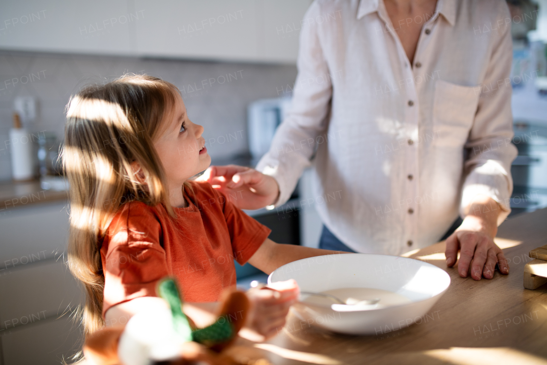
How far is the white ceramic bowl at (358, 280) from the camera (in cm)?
67.5
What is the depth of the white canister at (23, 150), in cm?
204.3
